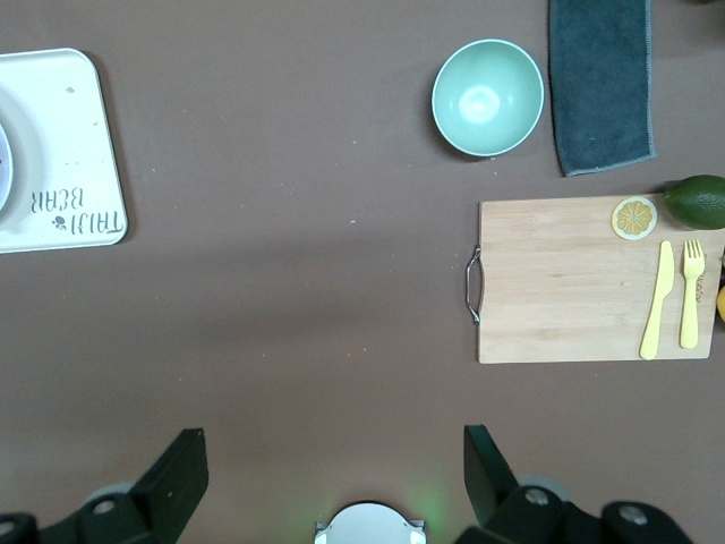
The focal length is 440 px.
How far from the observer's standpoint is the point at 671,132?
57.3cm

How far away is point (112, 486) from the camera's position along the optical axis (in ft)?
2.44

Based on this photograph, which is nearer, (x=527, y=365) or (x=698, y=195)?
(x=698, y=195)

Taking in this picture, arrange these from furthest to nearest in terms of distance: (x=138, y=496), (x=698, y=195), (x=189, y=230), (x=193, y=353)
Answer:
(x=193, y=353) → (x=189, y=230) → (x=698, y=195) → (x=138, y=496)

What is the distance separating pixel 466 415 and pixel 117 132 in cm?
66.1

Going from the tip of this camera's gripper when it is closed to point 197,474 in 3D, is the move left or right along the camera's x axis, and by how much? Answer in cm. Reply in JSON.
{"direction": "left", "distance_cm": 4.4}

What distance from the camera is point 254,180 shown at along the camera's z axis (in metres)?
0.62

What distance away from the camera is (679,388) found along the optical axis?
648 mm

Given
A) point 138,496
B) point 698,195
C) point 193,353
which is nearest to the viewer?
point 138,496

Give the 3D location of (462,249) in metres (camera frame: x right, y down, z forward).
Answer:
(0.138, -0.034, 0.622)

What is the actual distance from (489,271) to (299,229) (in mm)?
277

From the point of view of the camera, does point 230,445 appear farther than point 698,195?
Yes

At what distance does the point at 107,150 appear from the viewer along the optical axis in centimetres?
61.6

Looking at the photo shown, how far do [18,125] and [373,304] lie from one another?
0.57m

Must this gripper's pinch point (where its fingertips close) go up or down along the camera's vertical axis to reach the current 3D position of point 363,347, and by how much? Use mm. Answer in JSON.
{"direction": "down", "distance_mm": 51}

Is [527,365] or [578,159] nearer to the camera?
[578,159]

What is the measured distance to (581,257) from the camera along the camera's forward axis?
605mm

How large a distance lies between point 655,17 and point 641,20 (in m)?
0.02

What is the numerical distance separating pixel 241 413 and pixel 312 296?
229mm

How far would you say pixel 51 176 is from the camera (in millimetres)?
629

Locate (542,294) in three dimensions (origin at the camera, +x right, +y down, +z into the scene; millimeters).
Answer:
(251, 29, 620)

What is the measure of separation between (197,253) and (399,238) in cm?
29.7

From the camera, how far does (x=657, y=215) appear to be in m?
0.58

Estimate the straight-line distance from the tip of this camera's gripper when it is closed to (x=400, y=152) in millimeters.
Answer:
493

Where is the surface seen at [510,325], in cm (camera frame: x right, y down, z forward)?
(21.0, 7.5, 63.4)

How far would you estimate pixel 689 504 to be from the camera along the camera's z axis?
68.9 cm

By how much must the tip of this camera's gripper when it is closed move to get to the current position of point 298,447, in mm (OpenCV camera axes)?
(-97, 221, 544)
